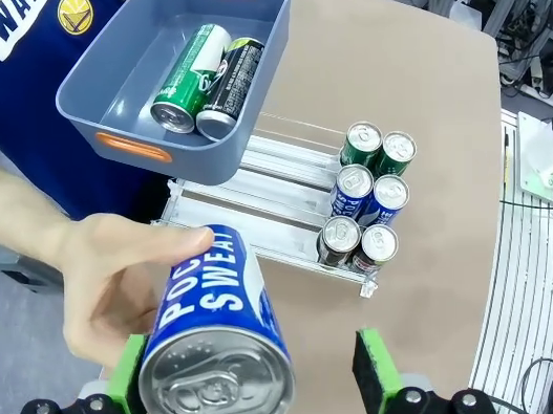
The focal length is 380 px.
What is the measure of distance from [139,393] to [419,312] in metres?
0.569

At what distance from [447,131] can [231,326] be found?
0.723m

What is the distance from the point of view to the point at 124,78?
16.63 inches

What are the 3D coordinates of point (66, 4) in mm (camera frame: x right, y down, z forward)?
(-271, -270, 392)

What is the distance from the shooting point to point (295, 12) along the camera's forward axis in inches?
33.07

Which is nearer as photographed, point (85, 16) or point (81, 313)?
point (81, 313)

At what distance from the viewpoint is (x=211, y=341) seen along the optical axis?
0.378 feet

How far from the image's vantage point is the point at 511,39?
168.6cm

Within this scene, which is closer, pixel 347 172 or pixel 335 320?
pixel 347 172

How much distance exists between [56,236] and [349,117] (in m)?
0.594

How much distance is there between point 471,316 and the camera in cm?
58.0

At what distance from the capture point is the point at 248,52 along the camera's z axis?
1.263 ft

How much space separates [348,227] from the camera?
0.508 meters

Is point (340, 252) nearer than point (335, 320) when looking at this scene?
Yes

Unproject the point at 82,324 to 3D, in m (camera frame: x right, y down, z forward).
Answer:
(-0.128, 0.077, 0.219)

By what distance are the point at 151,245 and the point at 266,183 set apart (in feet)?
1.488

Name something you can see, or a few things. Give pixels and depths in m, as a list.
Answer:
- green can (188, 80): 0.373 m
- black can (234, 86): 0.367 m

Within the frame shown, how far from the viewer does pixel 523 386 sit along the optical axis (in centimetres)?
63.9
